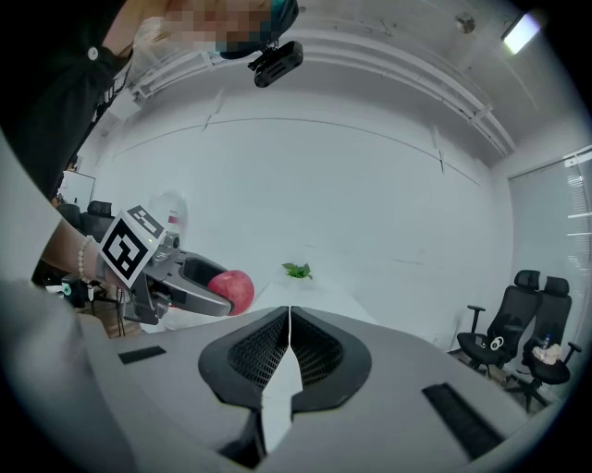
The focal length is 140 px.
Q: Estimate, in the real 3D scene, the distance from the spot at pixel x=240, y=266 to the spot at pixel x=326, y=189. I need it in meters. Answer in JSON.
A: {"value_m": 0.854}
Q: Tell me how far into the scene the apple @ x=232, y=290 sits, measured from the camera. I need it in meters. Answer in JSON.
A: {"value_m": 0.181}
Q: Guess how far the spot at pixel x=180, y=291 is from the lens. I need it in meters. Answer in JSON.
A: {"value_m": 0.137}
Q: distance camera the spot at pixel x=240, y=244
I need it in meters. Answer in JSON.
A: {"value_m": 1.004}
Q: depth of the spot at pixel x=370, y=243
I need it in meters. Answer in JSON.
A: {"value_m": 0.937}
Q: Estimate depth: the spot at pixel x=182, y=133. I need it in meters. Answer in JSON.
A: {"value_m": 1.091}
Q: I'm checking: the spot at pixel x=240, y=266 further than 2.4 m from the camera? Answer in JSON.
A: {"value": false}
Q: From where this photo was taken, how far away is the spot at pixel x=326, y=189, in meters? Answer in JSON.
A: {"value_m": 0.968}
